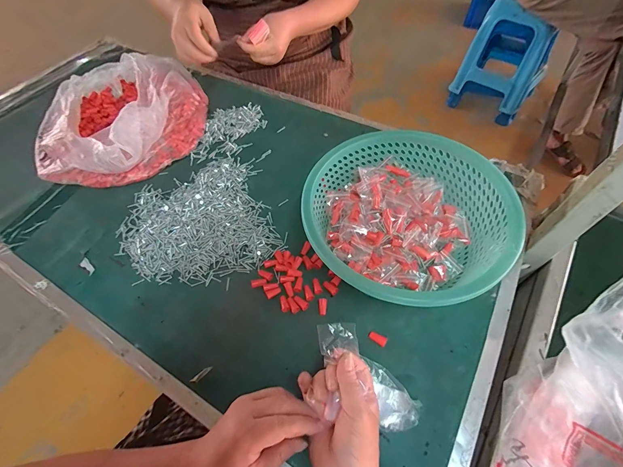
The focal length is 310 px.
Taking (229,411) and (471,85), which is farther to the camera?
(471,85)

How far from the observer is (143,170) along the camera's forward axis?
60.3 cm

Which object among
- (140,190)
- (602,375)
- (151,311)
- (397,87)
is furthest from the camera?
(397,87)

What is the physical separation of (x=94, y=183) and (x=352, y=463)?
0.637 meters

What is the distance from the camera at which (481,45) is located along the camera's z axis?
1.512m

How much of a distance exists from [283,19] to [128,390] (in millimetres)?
1283

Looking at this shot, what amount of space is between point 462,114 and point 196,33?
5.234 feet

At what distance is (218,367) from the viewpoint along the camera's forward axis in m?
0.411

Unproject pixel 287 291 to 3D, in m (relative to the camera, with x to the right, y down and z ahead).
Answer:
(-0.035, 0.085, 0.456)

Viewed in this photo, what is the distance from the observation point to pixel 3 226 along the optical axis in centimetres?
57.7

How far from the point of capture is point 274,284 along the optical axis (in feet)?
1.519

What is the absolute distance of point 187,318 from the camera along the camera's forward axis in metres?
0.456

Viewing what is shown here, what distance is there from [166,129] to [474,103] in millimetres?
1665

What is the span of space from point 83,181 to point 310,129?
459 millimetres

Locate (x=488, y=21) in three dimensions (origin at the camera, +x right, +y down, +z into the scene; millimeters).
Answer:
(826, -990, 1448)

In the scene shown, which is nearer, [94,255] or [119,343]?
[119,343]

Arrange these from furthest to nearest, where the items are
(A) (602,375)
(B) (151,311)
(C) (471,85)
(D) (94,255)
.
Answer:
(C) (471,85)
(D) (94,255)
(B) (151,311)
(A) (602,375)

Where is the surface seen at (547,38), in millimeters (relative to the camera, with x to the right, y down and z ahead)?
(1071, -883, 1407)

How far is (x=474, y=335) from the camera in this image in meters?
0.412

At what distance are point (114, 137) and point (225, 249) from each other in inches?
11.88

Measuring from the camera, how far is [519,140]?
163.6 centimetres

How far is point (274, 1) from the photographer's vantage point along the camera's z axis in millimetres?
699
